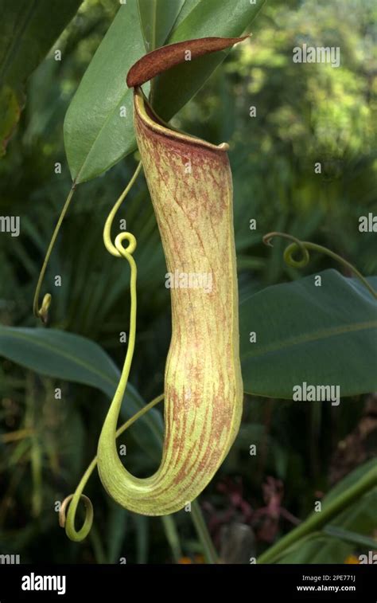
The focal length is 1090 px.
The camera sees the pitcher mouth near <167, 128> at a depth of 429 millimetres.
